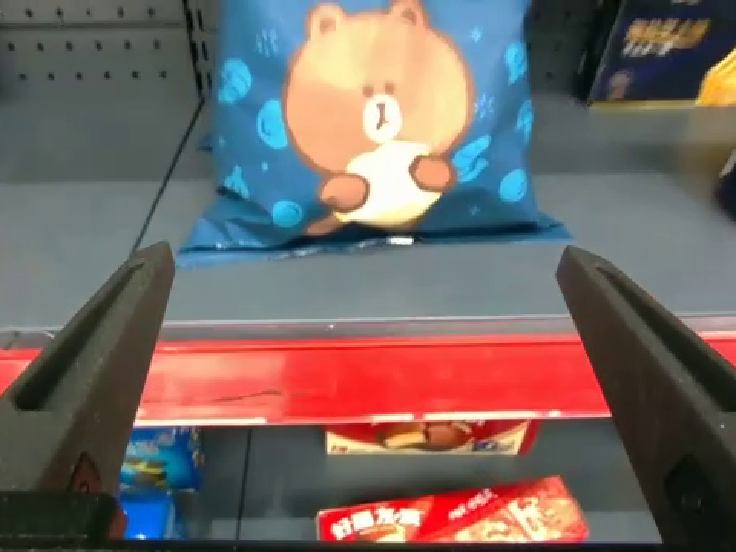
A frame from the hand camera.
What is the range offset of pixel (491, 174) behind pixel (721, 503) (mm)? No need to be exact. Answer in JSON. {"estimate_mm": 169}
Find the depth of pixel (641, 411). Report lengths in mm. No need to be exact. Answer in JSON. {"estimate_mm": 92}
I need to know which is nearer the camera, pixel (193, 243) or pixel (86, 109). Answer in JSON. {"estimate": "pixel (193, 243)"}
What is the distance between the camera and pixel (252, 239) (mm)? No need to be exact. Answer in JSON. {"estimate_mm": 253}
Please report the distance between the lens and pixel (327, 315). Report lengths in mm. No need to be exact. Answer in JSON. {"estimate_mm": 228}
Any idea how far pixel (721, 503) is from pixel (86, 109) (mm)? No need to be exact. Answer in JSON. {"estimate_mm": 470}
